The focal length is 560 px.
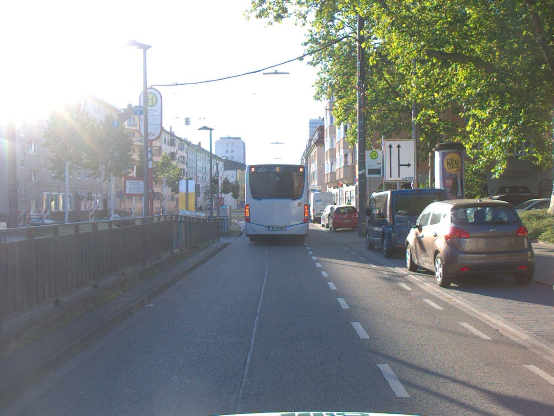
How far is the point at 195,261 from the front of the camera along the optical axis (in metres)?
14.3

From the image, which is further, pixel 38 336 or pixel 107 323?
pixel 107 323

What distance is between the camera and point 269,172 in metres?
21.6

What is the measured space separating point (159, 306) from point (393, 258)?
30.4 ft

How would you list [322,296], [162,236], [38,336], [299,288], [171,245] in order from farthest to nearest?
[171,245] > [162,236] > [299,288] > [322,296] > [38,336]

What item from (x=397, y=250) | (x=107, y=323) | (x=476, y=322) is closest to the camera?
(x=107, y=323)

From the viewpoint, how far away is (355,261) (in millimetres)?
15787

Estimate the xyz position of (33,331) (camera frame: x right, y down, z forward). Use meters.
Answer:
(-2.50, 1.21, 5.82)

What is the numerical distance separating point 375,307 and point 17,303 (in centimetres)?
512

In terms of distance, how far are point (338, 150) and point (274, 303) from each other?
52.6 meters

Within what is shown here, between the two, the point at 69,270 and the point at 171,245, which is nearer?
the point at 69,270

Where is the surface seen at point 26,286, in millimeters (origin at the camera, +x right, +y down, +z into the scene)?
(-2651, 794, 6015)

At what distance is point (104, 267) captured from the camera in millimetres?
8611

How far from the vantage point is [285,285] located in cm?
1114

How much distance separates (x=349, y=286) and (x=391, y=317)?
3082 millimetres

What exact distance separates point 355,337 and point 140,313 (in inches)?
129

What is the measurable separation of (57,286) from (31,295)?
0.71 m

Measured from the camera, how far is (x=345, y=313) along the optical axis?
8.14 metres

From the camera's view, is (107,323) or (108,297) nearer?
(107,323)

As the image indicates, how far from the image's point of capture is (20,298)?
592cm

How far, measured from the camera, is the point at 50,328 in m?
6.15

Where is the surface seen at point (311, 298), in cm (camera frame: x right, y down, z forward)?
(58, 145, 939)

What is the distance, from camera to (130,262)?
10030 mm
